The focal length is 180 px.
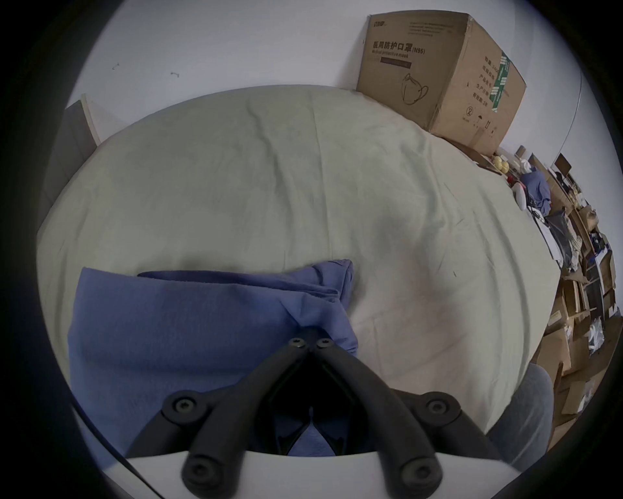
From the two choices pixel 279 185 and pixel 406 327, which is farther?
pixel 279 185

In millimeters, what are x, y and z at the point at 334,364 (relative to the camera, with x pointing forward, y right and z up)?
(70, 10, -50)

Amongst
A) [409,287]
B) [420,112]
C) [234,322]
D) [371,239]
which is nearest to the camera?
[234,322]

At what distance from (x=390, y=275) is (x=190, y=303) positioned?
0.513 ft

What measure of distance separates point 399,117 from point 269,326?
67.4cm

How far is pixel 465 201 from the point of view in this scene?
0.744 ft

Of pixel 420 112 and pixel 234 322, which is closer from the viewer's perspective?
pixel 234 322

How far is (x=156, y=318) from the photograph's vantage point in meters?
0.10

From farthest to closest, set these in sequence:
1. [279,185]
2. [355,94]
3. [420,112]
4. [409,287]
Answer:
[355,94] > [420,112] > [279,185] > [409,287]

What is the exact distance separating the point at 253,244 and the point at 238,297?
0.05 metres

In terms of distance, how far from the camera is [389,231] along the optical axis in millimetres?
168

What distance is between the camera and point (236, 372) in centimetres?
9.8

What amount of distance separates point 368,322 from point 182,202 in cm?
21.2

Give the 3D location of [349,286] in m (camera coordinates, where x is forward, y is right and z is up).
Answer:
(0.132, 0.028, -0.027)

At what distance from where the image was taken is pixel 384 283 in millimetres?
139

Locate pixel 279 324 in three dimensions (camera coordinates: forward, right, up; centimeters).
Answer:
(11.4, -2.2, -4.9)

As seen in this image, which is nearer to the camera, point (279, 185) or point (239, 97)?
point (279, 185)

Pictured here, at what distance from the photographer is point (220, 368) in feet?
0.32

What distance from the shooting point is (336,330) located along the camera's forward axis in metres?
0.11

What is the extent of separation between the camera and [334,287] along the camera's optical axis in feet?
0.42

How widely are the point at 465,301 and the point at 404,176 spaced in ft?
0.59

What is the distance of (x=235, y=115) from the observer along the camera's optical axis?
0.32 meters

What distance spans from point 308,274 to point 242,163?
0.17m
